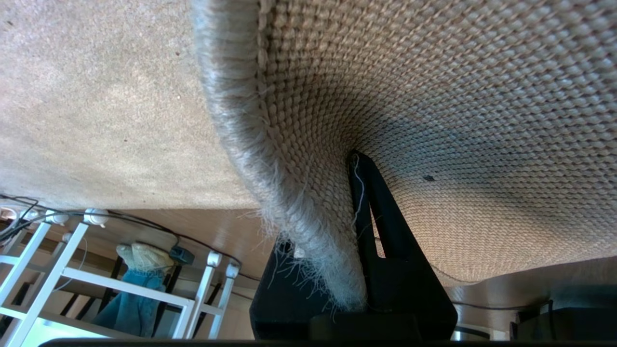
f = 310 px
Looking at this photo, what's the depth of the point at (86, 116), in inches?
About 13.8 in.
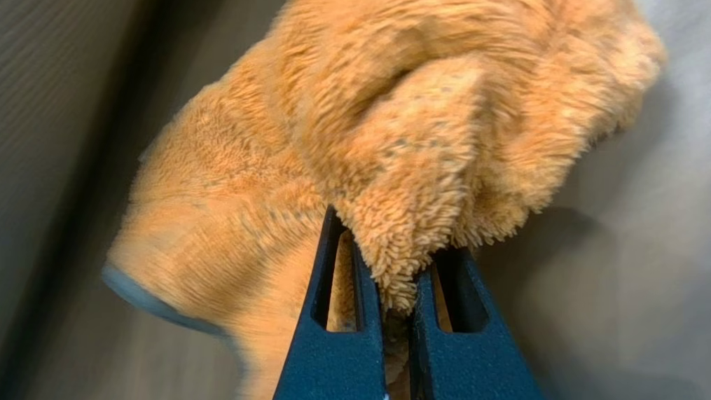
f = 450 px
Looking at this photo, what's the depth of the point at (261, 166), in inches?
About 5.3 in.
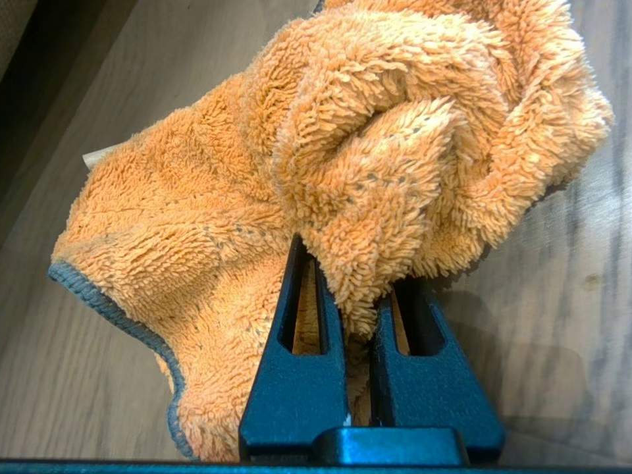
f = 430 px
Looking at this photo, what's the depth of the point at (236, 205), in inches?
About 5.5 in.
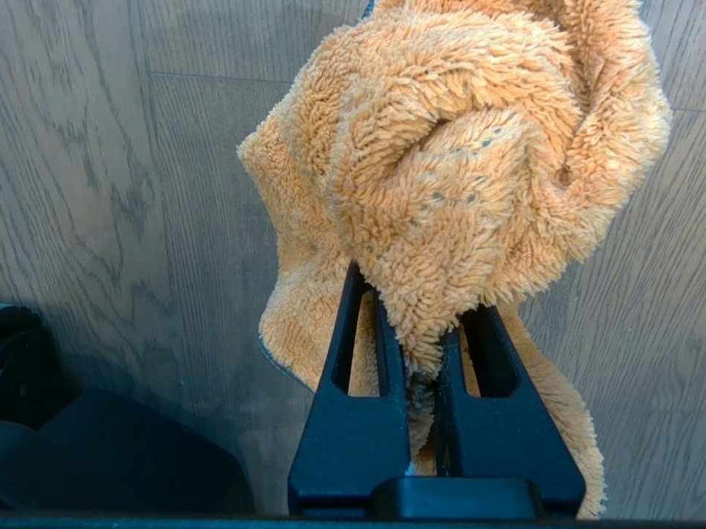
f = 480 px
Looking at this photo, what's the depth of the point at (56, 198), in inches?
About 17.0 in.
